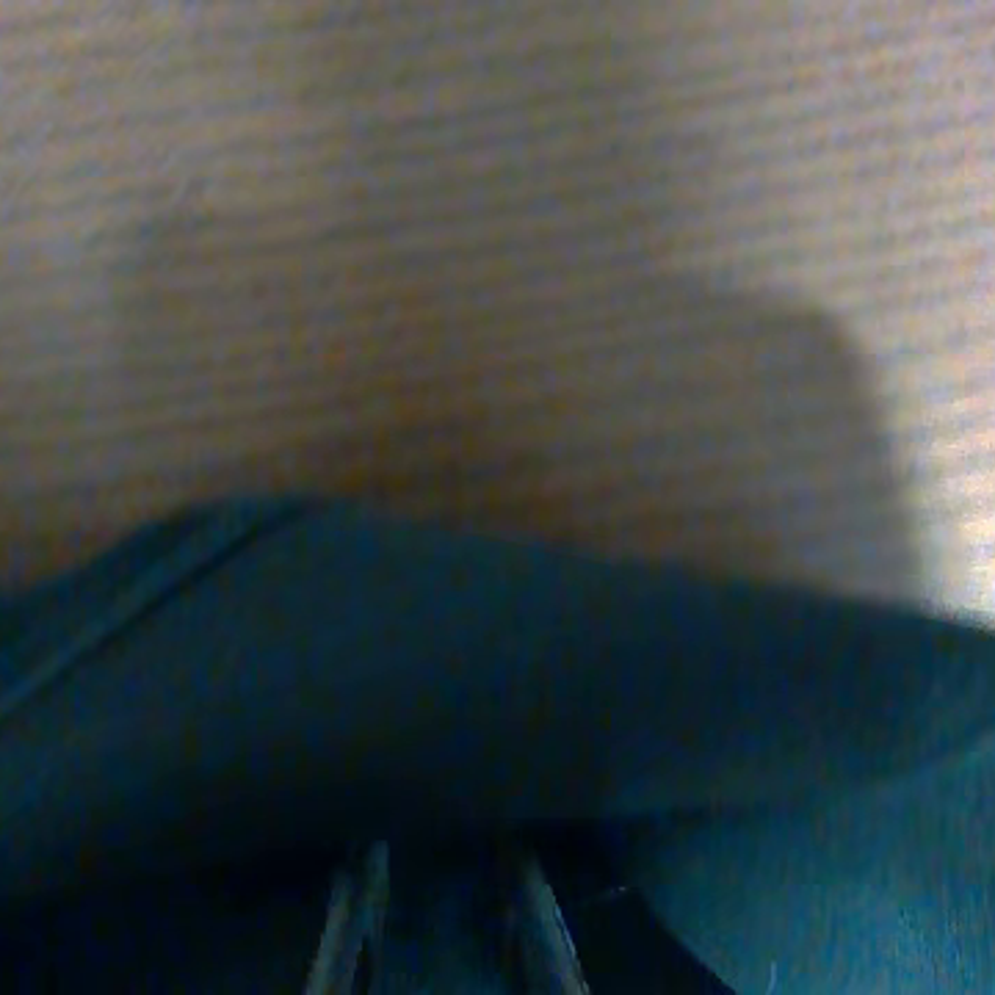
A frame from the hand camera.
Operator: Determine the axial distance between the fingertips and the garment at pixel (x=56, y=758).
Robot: 0.3 inches more.
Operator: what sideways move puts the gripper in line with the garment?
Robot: Approximately 1.7 inches to the left.
